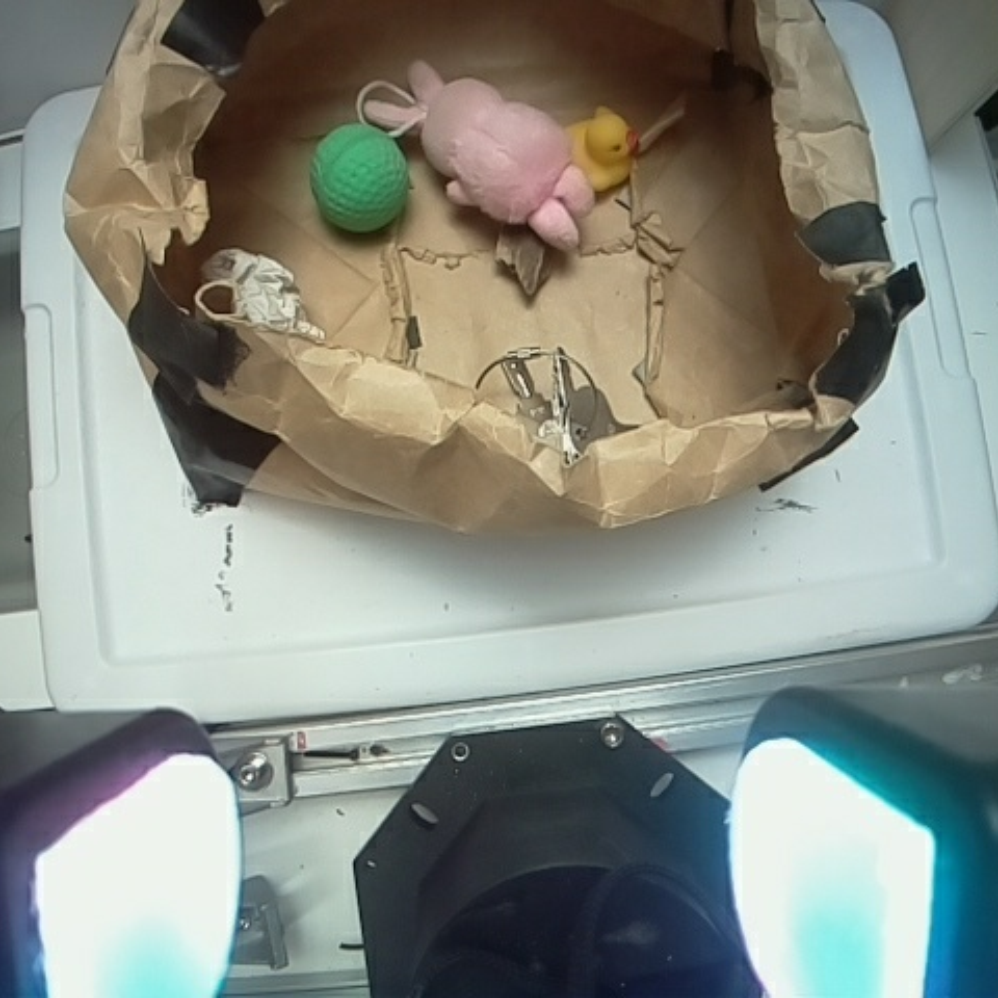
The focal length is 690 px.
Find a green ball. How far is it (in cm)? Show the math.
Pixel: (360, 175)
Opposite edges: (359, 123), (359, 231)
Size in the image = 231 − 123 = 108 px
Actual size ≈ 4.1 cm
Depth = focal length × actual size ÷ size in the image = 690 × 4.1 ÷ 108 = 26.2 cm
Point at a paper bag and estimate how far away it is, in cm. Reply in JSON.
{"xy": [730, 300], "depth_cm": 28.8}
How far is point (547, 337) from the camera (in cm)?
29.4
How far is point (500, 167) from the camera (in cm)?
25.9
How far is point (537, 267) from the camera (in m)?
0.289
